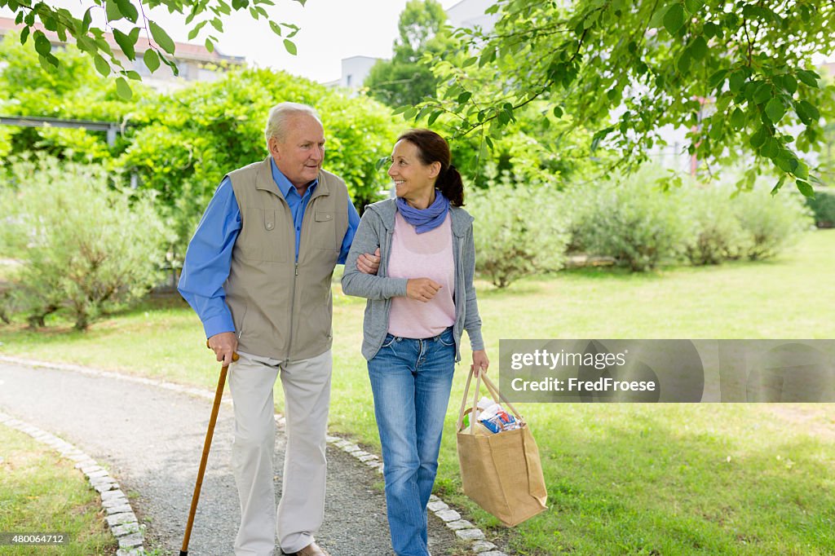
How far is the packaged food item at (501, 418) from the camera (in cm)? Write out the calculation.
Edge pixels: (483, 409), (511, 429)
True size ≈ 15.5 cm
Size in the image = √((511 − 483)² + (429 − 409)²) = 34 px
Focal length ≈ 750 px
Distance from the camera = focal length × true size / size in the image = 750 × 15.5 / 34 = 341.9 cm
